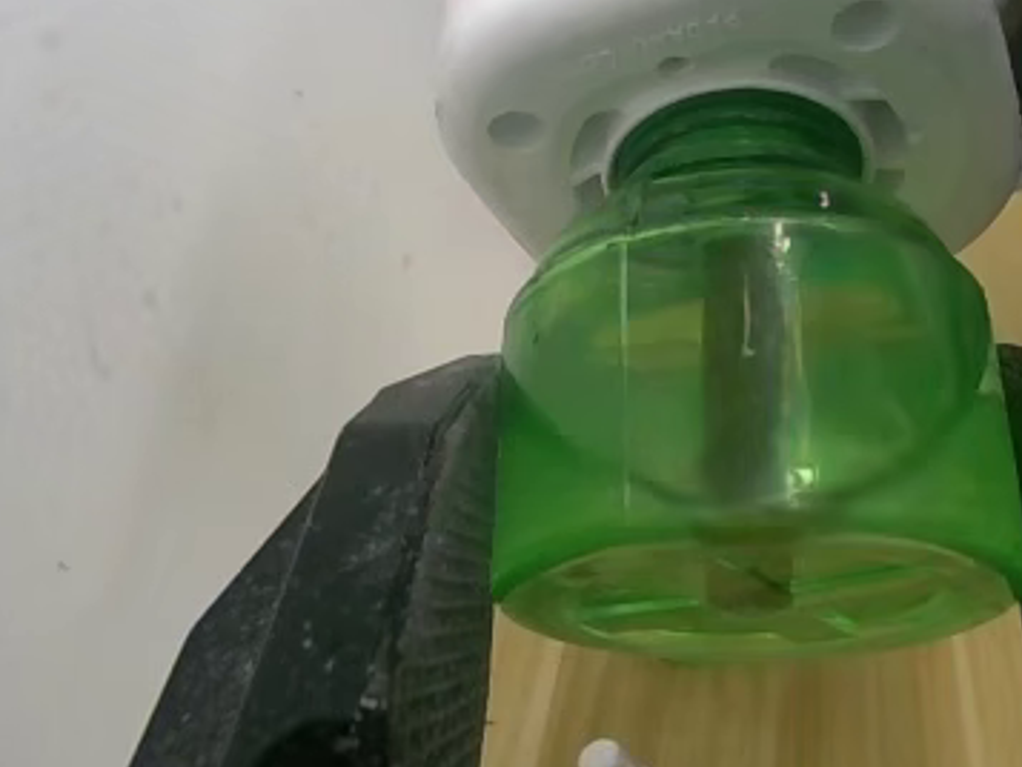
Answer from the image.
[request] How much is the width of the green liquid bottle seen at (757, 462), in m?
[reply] Roughly 0.039 m.
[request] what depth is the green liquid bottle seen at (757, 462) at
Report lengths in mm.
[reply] Around 80 mm.
